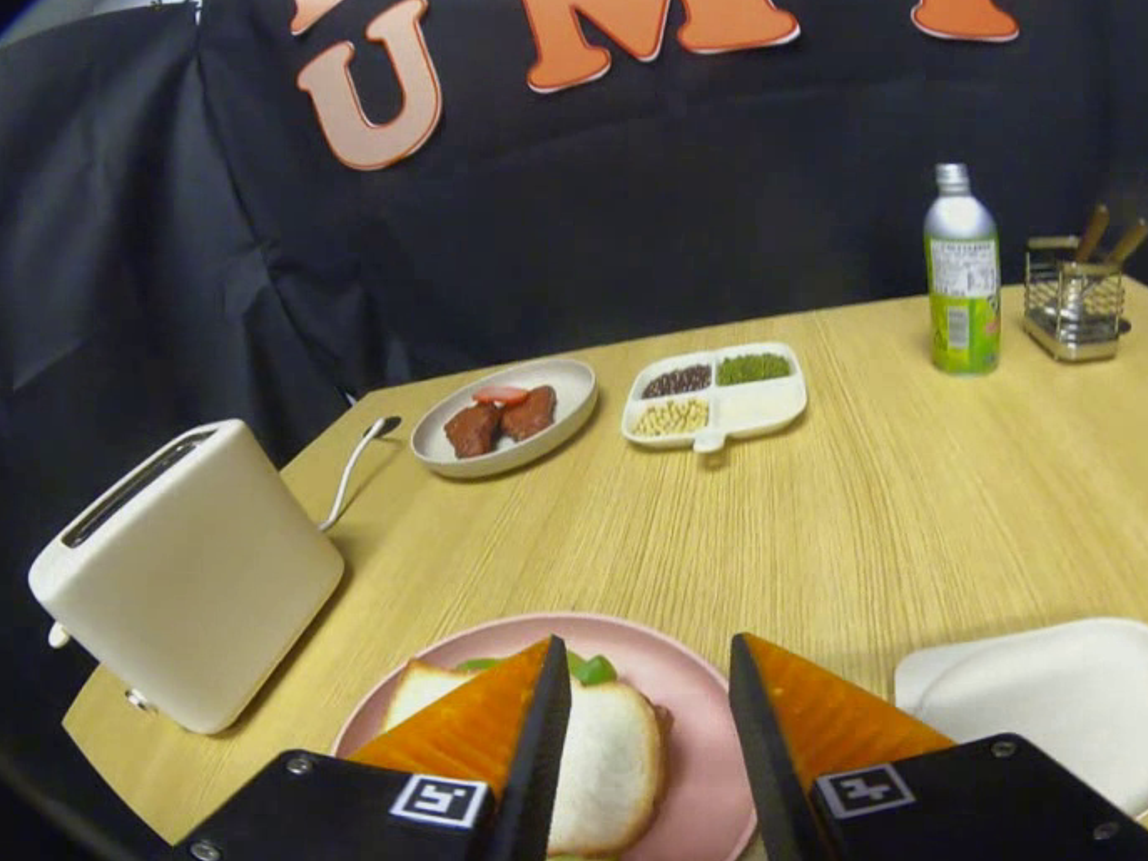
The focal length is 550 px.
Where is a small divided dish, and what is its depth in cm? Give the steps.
Pixel: (757, 405)
Endpoints: (622, 416), (805, 384)
Size in pixels = √((805 − 622)² + (416 − 384)²) = 186 px
Physical size ≈ 15.8 cm
Depth = focal length × physical size ÷ size in pixels = 550 × 15.8 ÷ 186 = 46.7 cm
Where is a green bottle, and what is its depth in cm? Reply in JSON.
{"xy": [958, 221], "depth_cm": 33.2}
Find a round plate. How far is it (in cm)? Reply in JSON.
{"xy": [557, 371], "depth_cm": 59.9}
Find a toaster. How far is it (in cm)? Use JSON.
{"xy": [216, 594], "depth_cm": 24.4}
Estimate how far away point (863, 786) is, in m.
0.06
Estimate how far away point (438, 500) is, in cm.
45.1
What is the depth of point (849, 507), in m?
0.32
